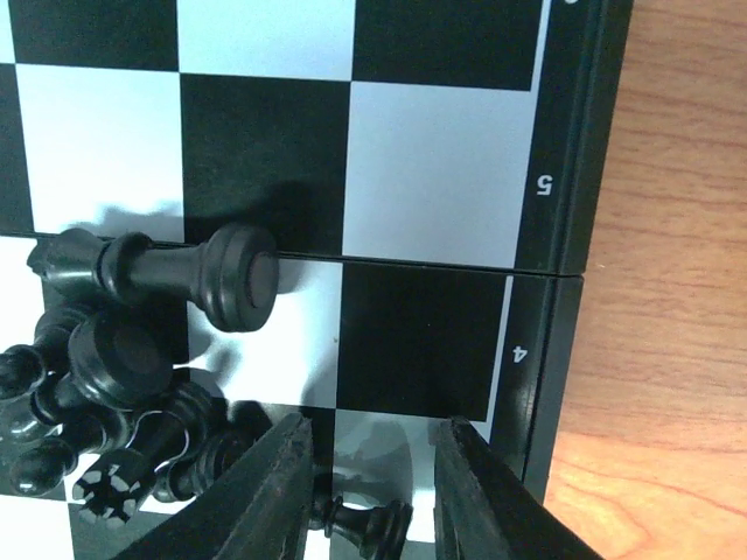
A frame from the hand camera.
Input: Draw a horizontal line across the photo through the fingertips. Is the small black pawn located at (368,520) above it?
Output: no
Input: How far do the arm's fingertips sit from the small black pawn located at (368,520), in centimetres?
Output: 1.9
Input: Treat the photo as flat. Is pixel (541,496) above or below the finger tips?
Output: below
